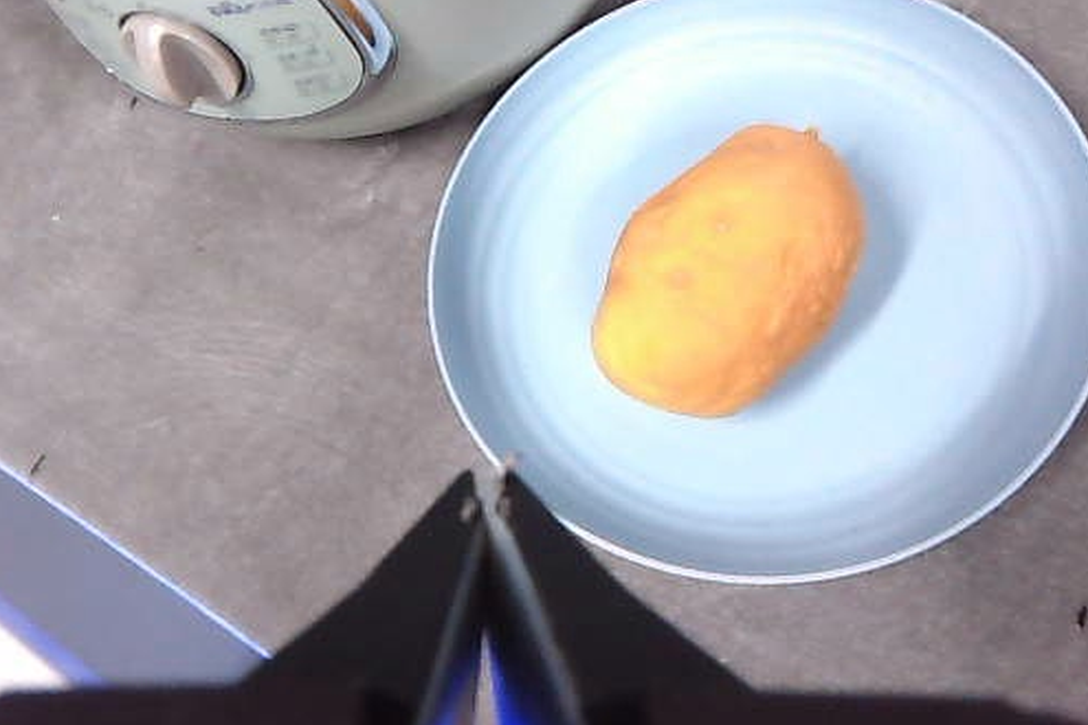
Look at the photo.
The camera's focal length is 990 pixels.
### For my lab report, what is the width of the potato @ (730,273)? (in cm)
Approx. 6.1 cm.

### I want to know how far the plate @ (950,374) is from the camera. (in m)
Approx. 0.292 m.

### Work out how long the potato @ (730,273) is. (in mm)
Approx. 89 mm.

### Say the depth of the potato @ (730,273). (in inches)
Approx. 10.5 in.

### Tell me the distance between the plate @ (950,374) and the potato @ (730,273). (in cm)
Approx. 8.0 cm.

